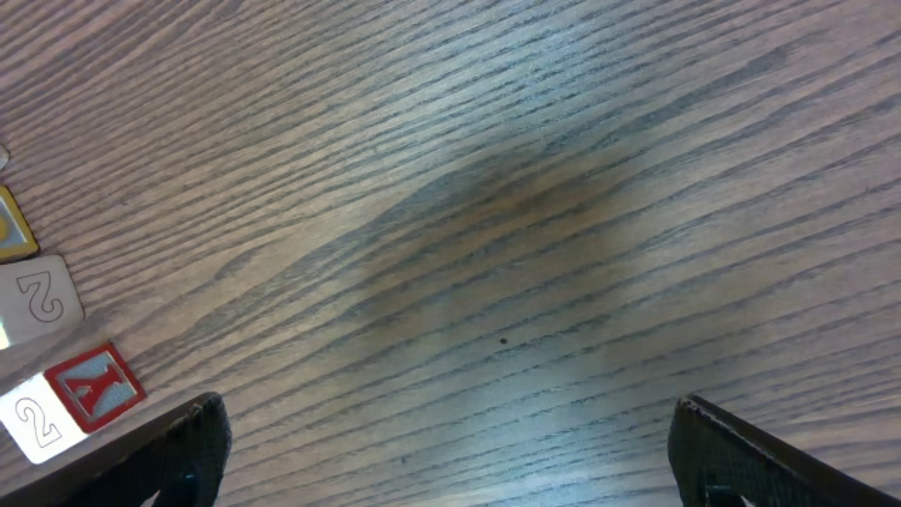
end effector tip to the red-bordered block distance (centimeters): 17
